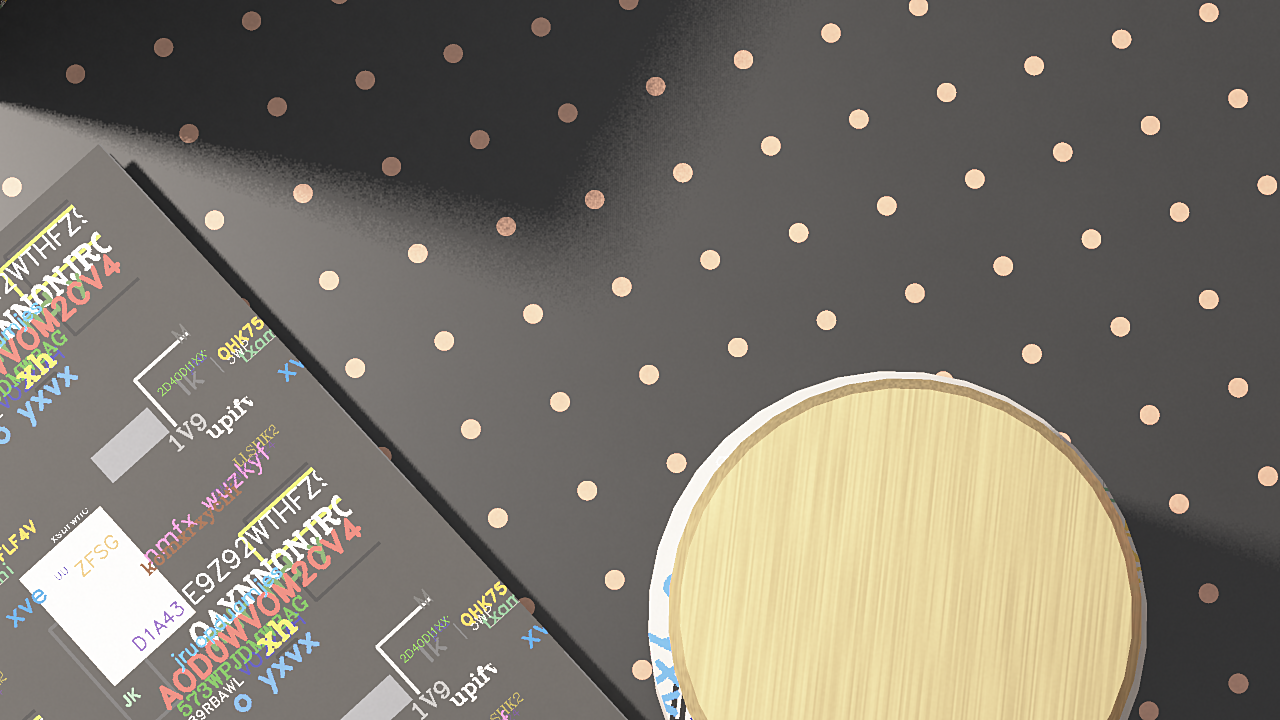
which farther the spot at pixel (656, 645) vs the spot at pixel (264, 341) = spot at pixel (264, 341)
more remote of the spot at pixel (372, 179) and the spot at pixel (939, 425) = spot at pixel (372, 179)
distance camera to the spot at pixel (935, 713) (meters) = 0.55
